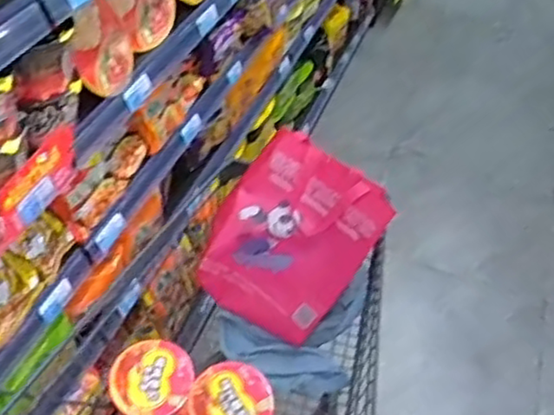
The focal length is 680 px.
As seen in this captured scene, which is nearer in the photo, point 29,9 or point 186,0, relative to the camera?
point 29,9

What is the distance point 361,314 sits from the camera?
1403 mm

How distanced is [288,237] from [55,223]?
425 mm

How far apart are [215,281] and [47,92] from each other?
0.524 metres

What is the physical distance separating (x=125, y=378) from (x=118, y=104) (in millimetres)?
466

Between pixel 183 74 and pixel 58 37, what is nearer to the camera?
pixel 58 37

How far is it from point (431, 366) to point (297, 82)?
1.143 metres

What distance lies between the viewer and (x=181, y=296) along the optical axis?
1.773 metres

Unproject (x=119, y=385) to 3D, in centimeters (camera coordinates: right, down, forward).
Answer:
(-25.4, 28.6, 108.7)

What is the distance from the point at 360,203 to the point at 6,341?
0.635 m

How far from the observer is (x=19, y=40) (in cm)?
84.3

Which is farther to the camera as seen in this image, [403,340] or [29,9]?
[403,340]

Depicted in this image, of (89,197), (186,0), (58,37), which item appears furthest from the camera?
(186,0)

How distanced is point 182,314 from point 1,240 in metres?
0.960

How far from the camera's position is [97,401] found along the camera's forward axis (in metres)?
1.240

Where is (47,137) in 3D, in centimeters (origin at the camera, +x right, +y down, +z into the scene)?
(-34.6, -10.6, 101.1)

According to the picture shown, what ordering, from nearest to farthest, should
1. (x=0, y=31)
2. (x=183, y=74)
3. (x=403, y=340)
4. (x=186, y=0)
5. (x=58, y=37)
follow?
(x=0, y=31), (x=58, y=37), (x=186, y=0), (x=183, y=74), (x=403, y=340)

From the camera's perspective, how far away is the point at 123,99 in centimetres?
119.0

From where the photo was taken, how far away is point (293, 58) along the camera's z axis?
2273 mm

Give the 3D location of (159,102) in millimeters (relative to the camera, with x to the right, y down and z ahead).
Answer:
(-241, -214, 1379)

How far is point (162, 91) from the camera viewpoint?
1.391m

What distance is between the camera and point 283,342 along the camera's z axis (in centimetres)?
132.9

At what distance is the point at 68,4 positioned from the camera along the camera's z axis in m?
0.934
